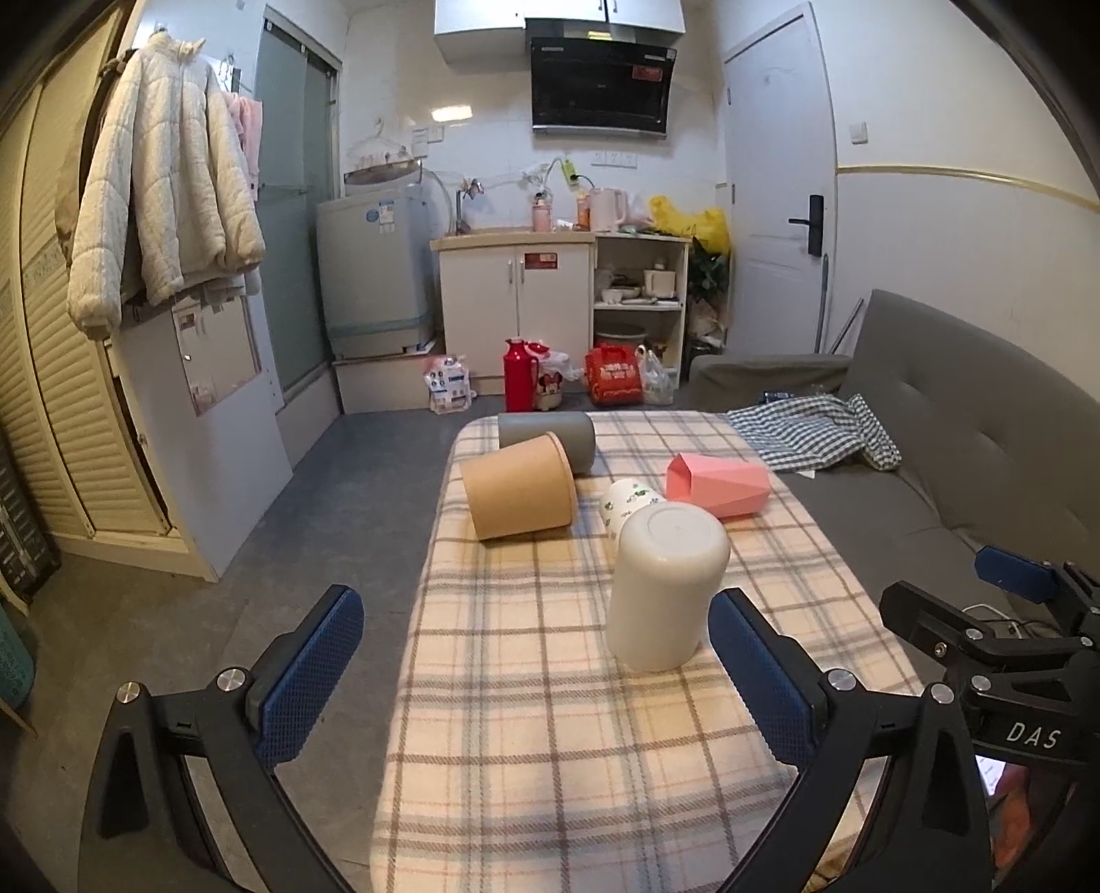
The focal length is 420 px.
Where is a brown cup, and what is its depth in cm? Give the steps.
Location: (520, 488)
Endpoints: (467, 502), (571, 476)
Span in the image = √((571 - 467)² + (502 - 476)²) = 107 px
Real span ≈ 9.0 cm
Depth = focal length × real span / span in the image = 420 × 9.0 / 107 = 35.3 cm
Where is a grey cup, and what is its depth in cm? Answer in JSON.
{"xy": [575, 439], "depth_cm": 44.9}
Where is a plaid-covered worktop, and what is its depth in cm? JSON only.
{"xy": [551, 722], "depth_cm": 23.4}
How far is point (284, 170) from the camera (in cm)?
123.5
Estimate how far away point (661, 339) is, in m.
2.192
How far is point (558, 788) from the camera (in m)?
0.194
